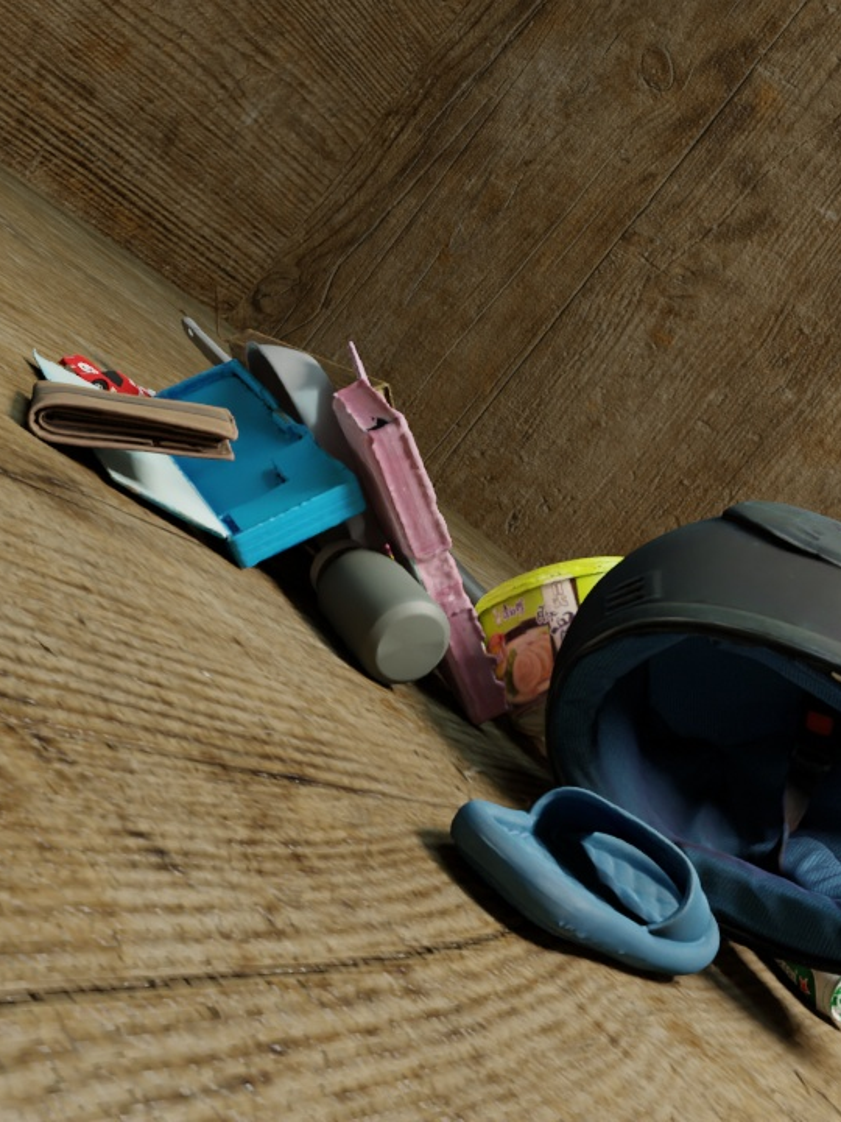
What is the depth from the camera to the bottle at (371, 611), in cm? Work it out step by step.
Edge pixels: (326, 548), (431, 672)
Actual size across the view ≈ 10.1 cm
Apparent size = √((431 − 326)² + (672 − 548)²) = 162 px
Focal length ≈ 1430 px
Distance = focal length × actual size ÷ apparent size = 1430 × 10.1 ÷ 162 = 89.2 cm
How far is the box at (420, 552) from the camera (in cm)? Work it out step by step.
Edge pixels: (348, 345), (502, 714)
Actual size across the view ≈ 27.4 cm
Apparent size = √((502 − 348)² + (714 − 345)²) = 400 px
Distance = focal length × actual size ÷ apparent size = 1430 × 27.4 ÷ 400 = 98.0 cm
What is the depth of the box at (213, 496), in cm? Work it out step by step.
Edge pixels: (160, 391), (309, 540)
Actual size across the view ≈ 14.1 cm
Apparent size = √((309 − 160)² + (540 − 391)²) = 211 px
Distance = focal length × actual size ÷ apparent size = 1430 × 14.1 ÷ 211 = 95.6 cm
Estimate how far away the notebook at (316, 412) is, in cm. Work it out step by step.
Edge pixels: (250, 331), (387, 549)
Actual size across the view ≈ 21.1 cm
Apparent size = √((387 − 250)² + (549 − 331)²) = 257 px
Distance = focal length × actual size ÷ apparent size = 1430 × 21.1 ÷ 257 = 117.4 cm
